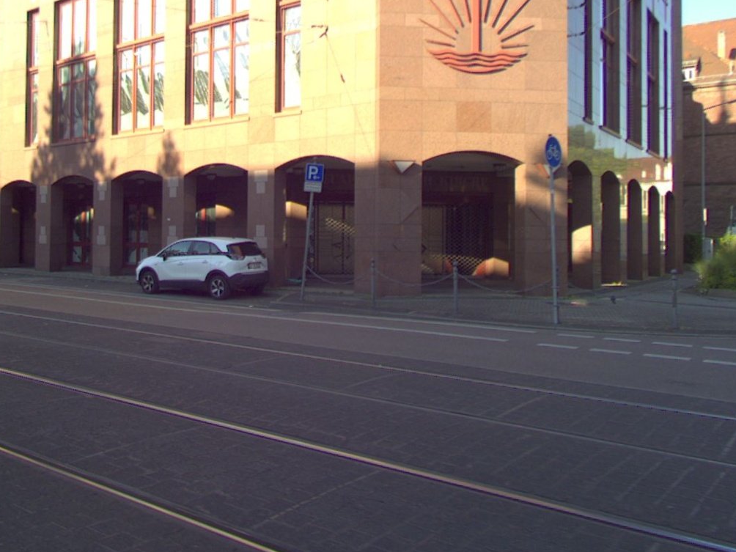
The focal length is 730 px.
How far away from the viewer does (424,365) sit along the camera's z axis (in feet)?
37.8

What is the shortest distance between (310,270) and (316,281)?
1.72 ft

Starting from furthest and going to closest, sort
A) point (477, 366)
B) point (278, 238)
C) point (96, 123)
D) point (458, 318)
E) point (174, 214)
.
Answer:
point (96, 123) > point (174, 214) > point (278, 238) > point (458, 318) > point (477, 366)

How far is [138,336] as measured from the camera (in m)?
13.9

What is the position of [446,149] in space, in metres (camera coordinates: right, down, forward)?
(1.91, -3.11, 18.90)

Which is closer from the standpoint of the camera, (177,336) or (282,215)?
(177,336)

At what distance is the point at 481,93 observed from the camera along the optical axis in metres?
19.1

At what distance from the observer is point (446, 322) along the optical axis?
17535 mm

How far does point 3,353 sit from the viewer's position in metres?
10.2

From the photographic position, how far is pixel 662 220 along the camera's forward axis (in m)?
32.8

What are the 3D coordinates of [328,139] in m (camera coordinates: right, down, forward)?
(-1.07, -3.52, 19.45)

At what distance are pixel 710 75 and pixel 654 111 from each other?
44.5 meters

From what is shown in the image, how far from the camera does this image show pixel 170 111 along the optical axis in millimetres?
22769

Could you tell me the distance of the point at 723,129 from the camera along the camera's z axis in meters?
69.9

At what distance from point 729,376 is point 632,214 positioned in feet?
62.4

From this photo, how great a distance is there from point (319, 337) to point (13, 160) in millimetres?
19130

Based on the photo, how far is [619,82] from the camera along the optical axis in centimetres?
2610

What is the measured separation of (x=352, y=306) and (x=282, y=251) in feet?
8.19

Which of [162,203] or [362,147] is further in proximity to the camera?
[162,203]

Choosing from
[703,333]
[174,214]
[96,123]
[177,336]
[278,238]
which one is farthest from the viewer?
[96,123]

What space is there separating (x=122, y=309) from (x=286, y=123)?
7.09 m

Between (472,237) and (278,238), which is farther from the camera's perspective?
(472,237)

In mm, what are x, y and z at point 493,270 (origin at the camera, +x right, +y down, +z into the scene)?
(4106, -217, 25941)
